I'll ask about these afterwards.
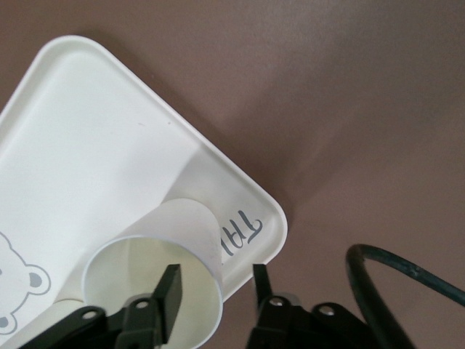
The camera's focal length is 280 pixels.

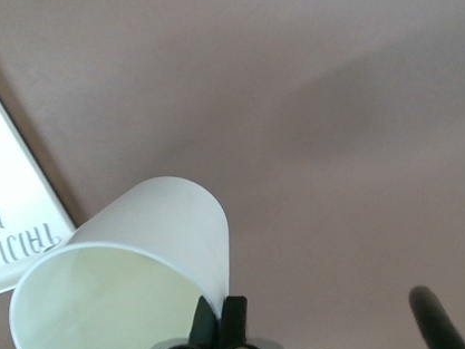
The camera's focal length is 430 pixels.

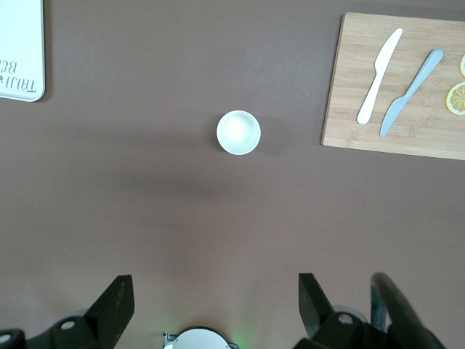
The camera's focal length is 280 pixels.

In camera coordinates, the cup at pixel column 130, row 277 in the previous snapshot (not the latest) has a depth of 8.0 inches.
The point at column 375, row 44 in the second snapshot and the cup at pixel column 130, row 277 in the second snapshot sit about 8.4 inches from each other.
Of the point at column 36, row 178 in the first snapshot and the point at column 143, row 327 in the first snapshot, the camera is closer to the point at column 143, row 327 in the first snapshot.
